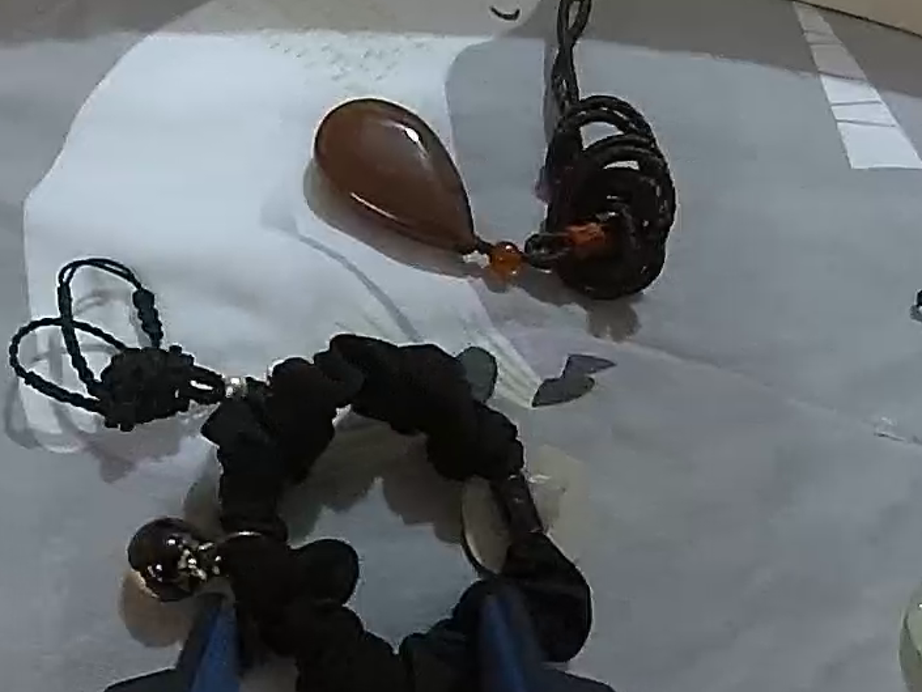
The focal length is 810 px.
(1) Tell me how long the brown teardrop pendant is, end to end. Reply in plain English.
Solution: Around 0.034 m long.
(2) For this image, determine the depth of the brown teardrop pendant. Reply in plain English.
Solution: Estimated at 0.150 m.
